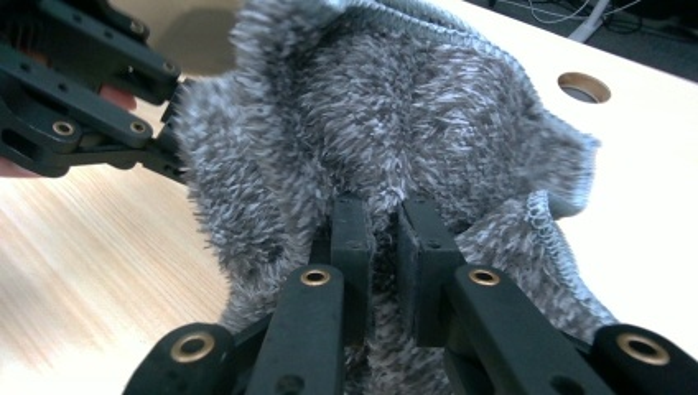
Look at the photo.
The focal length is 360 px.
The distance of the surface at (x=144, y=283) from the surface at (x=409, y=232) is about 18.9 centimeters.
The fuzzy grey knitted sock seen at (x=395, y=106) has a depth from the camera of 11.7 centimeters.
The range from the camera to the surface at (x=409, y=232) is 8.5 centimeters.
From where the picture was taken, the surface at (x=307, y=287) is about 6.7 centimeters away.
The fuzzy grey knitted sock seen at (x=395, y=106) lies at a distance from the surface at (x=603, y=157) of about 26.4 centimeters.
The range from the camera to the surface at (x=144, y=283) is 21.0 centimeters.
The estimated depth of the surface at (x=30, y=206) from the camera is 23.8 centimeters.
